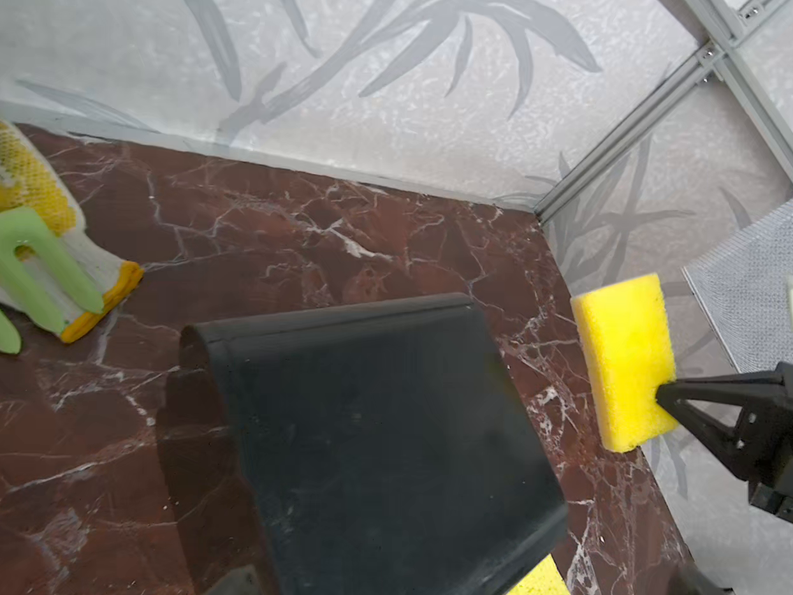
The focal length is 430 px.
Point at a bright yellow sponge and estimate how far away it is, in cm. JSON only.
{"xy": [618, 314], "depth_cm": 32.0}
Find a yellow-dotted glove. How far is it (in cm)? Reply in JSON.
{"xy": [32, 186], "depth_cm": 33.2}
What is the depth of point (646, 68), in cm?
66.4
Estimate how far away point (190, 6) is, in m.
0.370
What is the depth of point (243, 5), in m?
0.386
